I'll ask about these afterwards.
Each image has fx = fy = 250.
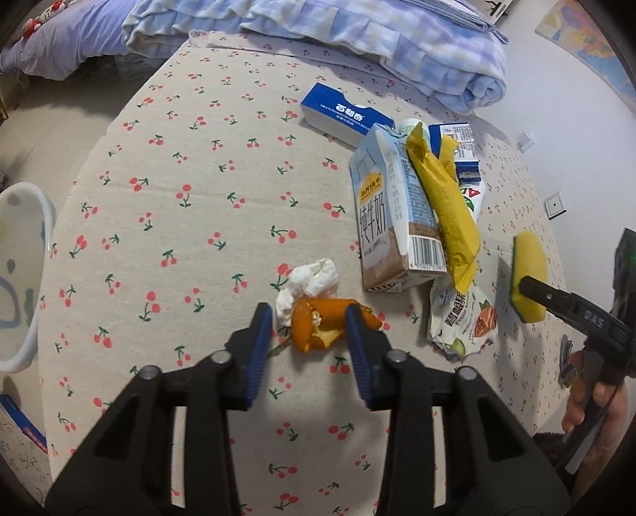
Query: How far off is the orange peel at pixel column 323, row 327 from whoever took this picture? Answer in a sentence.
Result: Relative to the camera, the orange peel at pixel column 323, row 327 sits at a depth of 121 millimetres.
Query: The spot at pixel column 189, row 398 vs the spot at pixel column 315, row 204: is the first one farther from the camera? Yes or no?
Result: no
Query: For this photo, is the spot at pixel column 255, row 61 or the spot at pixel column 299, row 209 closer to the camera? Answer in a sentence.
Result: Comparing the spot at pixel column 255, row 61 and the spot at pixel column 299, row 209, the smaller distance from the camera belongs to the spot at pixel column 299, row 209.
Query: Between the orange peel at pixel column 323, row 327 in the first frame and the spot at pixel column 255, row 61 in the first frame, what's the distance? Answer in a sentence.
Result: The orange peel at pixel column 323, row 327 in the first frame and the spot at pixel column 255, row 61 in the first frame sit about 311 millimetres from each other.
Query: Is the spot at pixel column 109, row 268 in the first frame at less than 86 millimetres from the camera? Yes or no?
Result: no
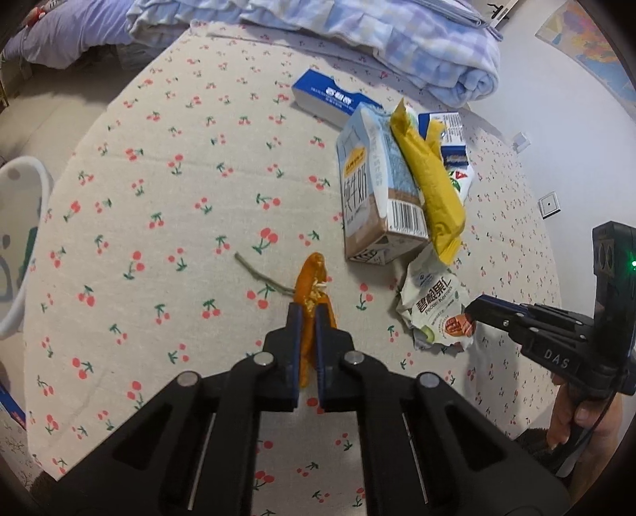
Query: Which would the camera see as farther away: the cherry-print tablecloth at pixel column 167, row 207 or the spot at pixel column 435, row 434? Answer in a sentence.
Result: Comparing the spot at pixel column 435, row 434 and the cherry-print tablecloth at pixel column 167, row 207, the more distant object is the cherry-print tablecloth at pixel column 167, row 207.
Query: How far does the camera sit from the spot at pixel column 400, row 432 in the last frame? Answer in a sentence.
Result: The scene depth at the spot at pixel column 400, row 432 in the last frame is 45 millimetres.
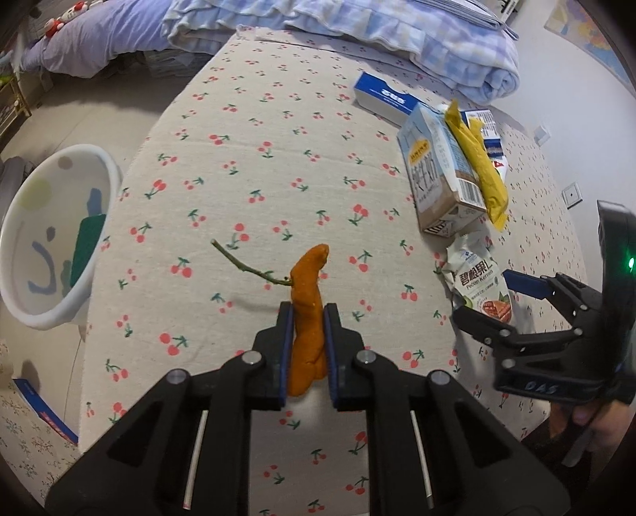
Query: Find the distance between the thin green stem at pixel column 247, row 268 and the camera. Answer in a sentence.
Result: In this image, the depth of the thin green stem at pixel column 247, row 268 is roughly 140 millimetres.
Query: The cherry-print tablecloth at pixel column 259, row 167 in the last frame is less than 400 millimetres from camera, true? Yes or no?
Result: yes
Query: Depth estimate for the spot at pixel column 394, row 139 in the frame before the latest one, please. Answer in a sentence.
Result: The camera is separated from the spot at pixel column 394, row 139 in the frame before the latest one by 153 millimetres.
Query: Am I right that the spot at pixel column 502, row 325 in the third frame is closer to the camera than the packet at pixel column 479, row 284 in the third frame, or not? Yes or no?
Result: yes
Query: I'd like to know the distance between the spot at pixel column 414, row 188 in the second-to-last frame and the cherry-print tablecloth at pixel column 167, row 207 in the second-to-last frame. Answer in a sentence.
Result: The 3D distance between the spot at pixel column 414, row 188 in the second-to-last frame and the cherry-print tablecloth at pixel column 167, row 207 in the second-to-last frame comes to 160 millimetres.
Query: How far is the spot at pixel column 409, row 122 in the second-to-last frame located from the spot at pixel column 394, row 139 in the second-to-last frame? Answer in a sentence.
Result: The distance of the spot at pixel column 409, row 122 in the second-to-last frame from the spot at pixel column 394, row 139 in the second-to-last frame is about 18 millimetres.
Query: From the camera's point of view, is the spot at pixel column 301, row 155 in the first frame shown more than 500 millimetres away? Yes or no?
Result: no
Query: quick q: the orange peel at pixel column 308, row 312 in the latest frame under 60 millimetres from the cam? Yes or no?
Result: no
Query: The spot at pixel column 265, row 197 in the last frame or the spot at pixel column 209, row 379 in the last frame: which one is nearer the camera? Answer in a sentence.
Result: Of the spot at pixel column 265, row 197 in the last frame and the spot at pixel column 209, row 379 in the last frame, the lower depth value goes to the spot at pixel column 209, row 379 in the last frame.
